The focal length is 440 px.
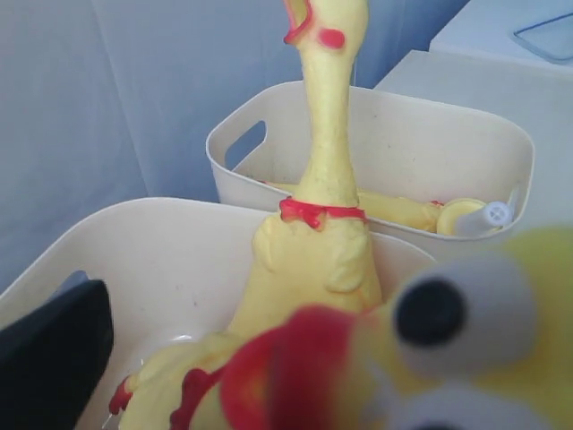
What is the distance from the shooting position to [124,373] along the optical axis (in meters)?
0.351

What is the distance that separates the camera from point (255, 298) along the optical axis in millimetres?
260

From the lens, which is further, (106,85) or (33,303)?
(106,85)

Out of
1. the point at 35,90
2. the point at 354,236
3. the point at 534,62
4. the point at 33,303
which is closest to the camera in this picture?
the point at 354,236

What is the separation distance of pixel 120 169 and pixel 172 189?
0.090 m

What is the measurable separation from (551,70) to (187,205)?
2.484 ft

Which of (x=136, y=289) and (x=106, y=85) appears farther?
(x=106, y=85)

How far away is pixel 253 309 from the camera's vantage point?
25.8 cm

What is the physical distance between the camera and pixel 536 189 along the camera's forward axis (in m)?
0.538

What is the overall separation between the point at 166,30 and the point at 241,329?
1.166 ft

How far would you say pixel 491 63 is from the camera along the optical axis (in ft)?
2.735

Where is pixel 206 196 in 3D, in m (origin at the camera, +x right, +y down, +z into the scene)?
(-0.115, 0.002, 0.637)

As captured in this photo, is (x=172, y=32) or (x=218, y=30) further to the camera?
(x=218, y=30)

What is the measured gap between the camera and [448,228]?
0.293 m

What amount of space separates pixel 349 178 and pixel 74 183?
0.321m

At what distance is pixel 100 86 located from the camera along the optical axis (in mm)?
437

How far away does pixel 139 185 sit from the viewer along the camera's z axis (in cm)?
52.3

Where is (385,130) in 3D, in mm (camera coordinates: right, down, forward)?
(100, -65, 442)

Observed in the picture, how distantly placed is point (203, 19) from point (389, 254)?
1.260ft

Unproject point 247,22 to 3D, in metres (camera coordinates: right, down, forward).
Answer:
(-0.050, -0.229, 0.589)

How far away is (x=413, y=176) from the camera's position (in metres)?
0.450

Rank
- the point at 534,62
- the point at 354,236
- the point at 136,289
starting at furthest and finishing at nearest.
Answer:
1. the point at 534,62
2. the point at 136,289
3. the point at 354,236

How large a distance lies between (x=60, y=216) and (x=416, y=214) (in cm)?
34.9
